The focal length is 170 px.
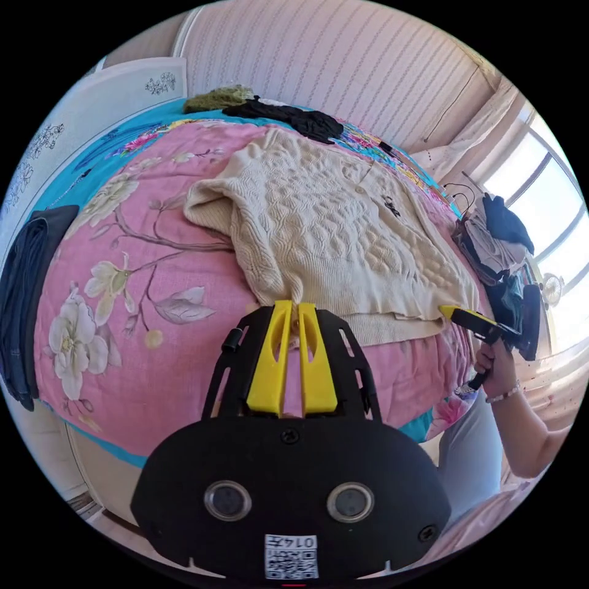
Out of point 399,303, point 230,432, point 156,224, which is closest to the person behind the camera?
point 230,432

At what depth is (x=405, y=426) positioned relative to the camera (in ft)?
0.561

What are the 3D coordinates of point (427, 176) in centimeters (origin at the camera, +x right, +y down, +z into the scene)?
(108.8, -103.4, 95.2)

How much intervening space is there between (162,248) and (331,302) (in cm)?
19.5

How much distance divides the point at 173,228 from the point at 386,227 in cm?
34.0

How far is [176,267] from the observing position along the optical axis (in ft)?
0.490

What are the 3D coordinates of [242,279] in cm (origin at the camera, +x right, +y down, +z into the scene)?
(-5.5, -2.2, 17.0)

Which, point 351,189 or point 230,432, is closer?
point 230,432

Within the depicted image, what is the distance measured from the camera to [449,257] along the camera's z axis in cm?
33.5

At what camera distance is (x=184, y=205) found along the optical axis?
16.5cm

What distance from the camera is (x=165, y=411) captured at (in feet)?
0.343

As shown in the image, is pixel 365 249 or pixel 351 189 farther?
pixel 351 189

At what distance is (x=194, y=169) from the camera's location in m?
0.222

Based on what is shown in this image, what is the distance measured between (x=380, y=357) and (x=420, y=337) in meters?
0.091

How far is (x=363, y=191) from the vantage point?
305 mm

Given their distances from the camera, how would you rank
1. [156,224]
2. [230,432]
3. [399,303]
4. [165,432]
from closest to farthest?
[230,432]
[165,432]
[156,224]
[399,303]

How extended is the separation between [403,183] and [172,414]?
2.564ft

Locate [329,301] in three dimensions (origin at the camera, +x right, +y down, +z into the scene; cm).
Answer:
(3.5, 0.0, 17.8)

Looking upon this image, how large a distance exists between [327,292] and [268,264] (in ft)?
0.220

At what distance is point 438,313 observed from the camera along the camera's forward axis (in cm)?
23.5

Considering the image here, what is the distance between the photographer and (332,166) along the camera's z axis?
1.046ft

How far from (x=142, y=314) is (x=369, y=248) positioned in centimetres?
28.6
